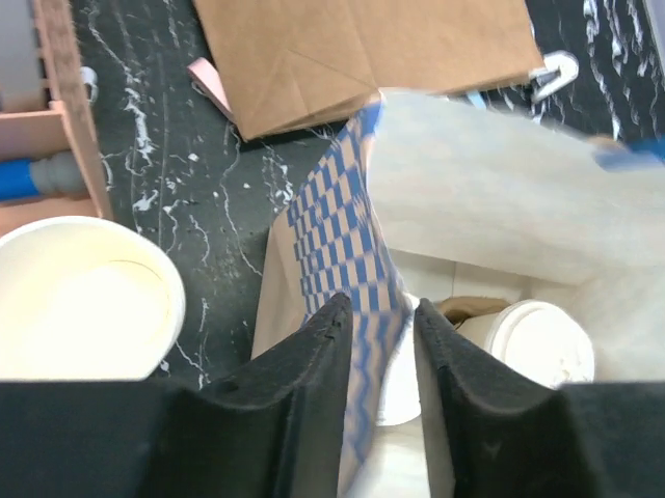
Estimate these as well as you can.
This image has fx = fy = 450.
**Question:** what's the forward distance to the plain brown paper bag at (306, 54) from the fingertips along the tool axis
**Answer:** 27.2 centimeters

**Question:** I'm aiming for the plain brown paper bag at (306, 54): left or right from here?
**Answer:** Left

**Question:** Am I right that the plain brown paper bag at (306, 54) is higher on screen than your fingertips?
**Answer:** Yes

